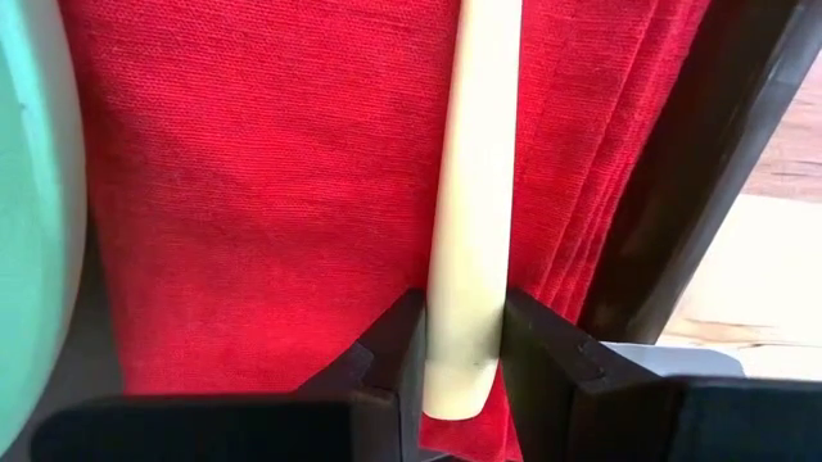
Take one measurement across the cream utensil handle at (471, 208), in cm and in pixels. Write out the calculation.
Physical size ~ 1.6 cm
Edges: (437, 206), (510, 211)
Size in pixels = sqrt((510 - 437)**2 + (211 - 206)**2) = 73 px
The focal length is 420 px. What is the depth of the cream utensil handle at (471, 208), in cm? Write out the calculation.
Distance from the camera = focal length * physical size / size in pixels = 420 * 1.6 / 73 = 9.2 cm
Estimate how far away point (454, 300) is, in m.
0.09
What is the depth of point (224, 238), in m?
0.10
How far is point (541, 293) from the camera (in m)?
0.11
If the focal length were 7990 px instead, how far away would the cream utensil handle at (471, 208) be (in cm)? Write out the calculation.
Distance from the camera = focal length * physical size / size in pixels = 7990 * 1.6 / 73 = 175.1 cm
